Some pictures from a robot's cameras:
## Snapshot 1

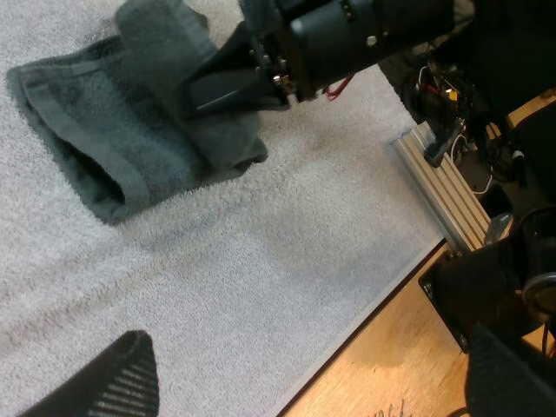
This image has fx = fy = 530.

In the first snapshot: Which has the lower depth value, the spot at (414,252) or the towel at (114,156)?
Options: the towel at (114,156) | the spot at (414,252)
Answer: the towel at (114,156)
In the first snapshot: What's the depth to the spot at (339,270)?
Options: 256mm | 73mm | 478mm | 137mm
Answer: 478mm
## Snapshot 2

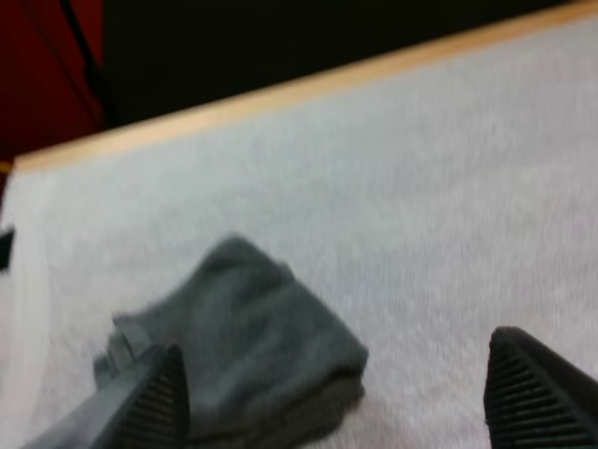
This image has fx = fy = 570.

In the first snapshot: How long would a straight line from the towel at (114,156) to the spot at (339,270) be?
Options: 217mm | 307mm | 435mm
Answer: 217mm
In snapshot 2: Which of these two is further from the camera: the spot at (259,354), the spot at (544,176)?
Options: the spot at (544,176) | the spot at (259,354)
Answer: the spot at (544,176)
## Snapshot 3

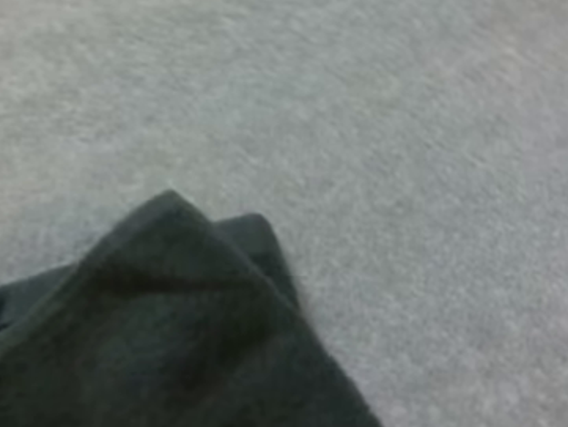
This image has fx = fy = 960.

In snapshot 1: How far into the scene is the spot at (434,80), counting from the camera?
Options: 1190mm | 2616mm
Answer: 1190mm
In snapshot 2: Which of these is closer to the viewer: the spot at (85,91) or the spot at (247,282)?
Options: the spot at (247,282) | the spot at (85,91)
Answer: the spot at (247,282)
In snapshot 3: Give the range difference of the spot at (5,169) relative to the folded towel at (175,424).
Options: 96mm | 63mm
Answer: 96mm
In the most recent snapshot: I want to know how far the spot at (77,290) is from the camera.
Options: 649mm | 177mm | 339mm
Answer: 339mm
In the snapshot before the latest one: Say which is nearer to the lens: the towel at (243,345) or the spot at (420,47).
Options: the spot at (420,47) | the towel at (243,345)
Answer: the towel at (243,345)
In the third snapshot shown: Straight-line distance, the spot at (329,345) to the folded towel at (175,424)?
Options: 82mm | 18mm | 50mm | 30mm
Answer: 82mm
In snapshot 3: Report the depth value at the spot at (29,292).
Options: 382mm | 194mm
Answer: 382mm
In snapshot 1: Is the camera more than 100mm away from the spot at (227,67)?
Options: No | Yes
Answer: Yes
